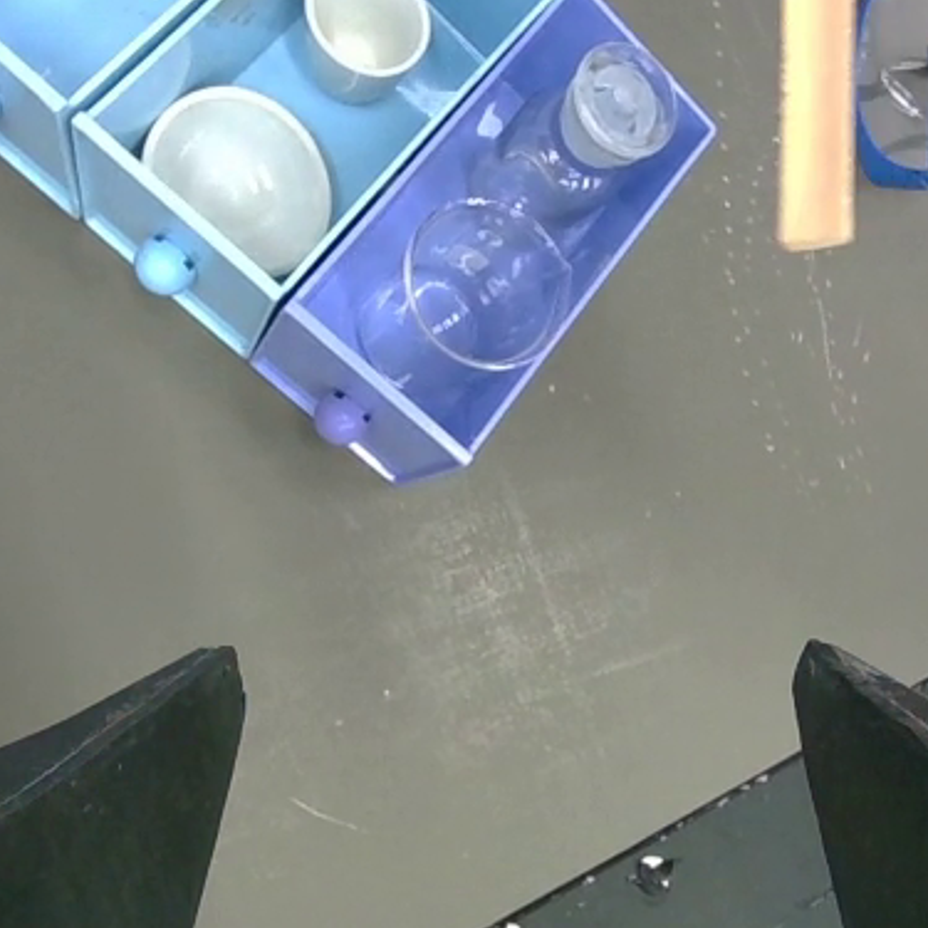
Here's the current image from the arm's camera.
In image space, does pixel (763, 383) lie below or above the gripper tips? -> above
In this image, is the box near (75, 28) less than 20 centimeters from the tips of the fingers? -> no
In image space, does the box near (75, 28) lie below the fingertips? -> no
